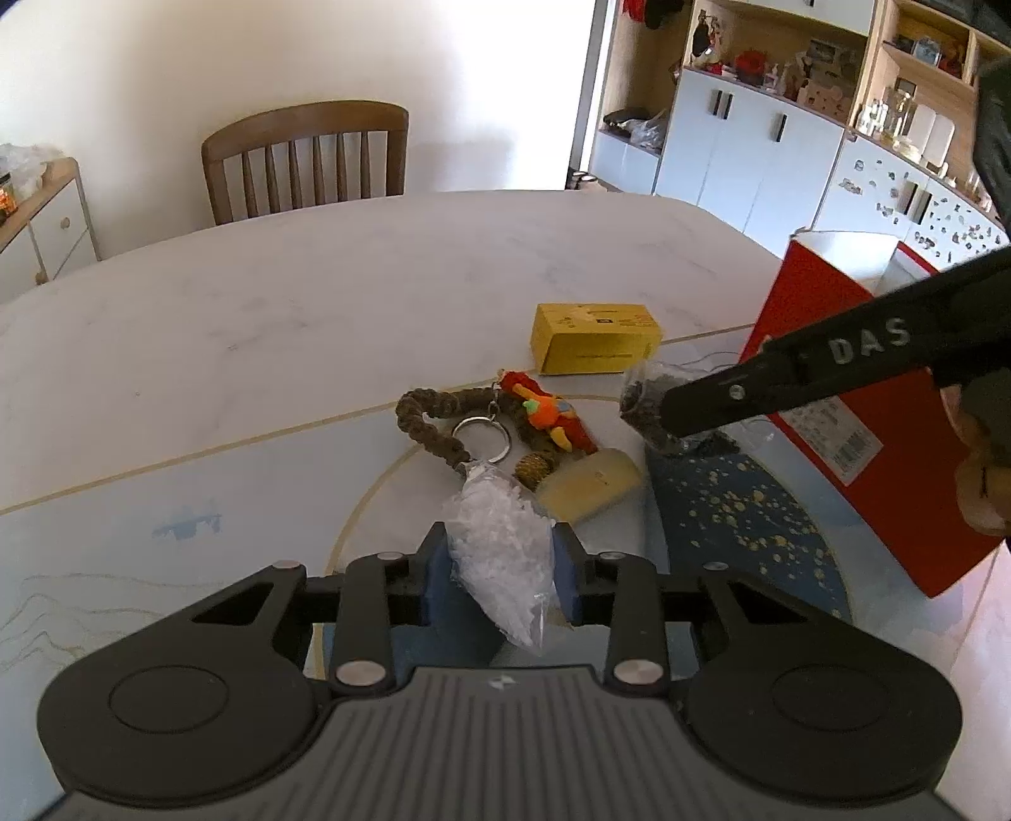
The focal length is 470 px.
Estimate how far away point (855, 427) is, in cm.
21.1
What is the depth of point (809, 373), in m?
0.100
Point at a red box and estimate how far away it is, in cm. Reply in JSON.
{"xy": [885, 455], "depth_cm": 19.6}
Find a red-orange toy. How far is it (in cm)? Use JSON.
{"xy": [543, 411], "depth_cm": 21.2}
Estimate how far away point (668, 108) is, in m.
2.120
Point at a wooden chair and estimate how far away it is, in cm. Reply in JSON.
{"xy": [306, 122], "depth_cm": 77.0}
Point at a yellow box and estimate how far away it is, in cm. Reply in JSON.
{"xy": [598, 337], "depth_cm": 24.9}
